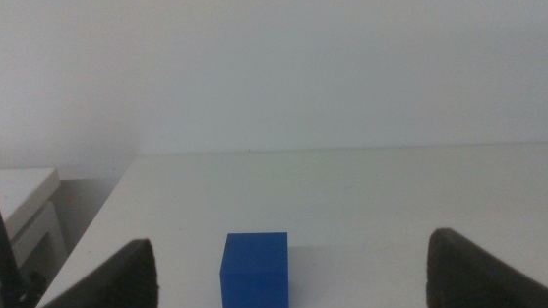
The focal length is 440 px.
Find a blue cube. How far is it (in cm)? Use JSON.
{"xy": [254, 270], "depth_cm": 31.9}
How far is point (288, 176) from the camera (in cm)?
58.1
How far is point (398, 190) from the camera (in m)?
0.535
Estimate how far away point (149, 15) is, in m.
0.567
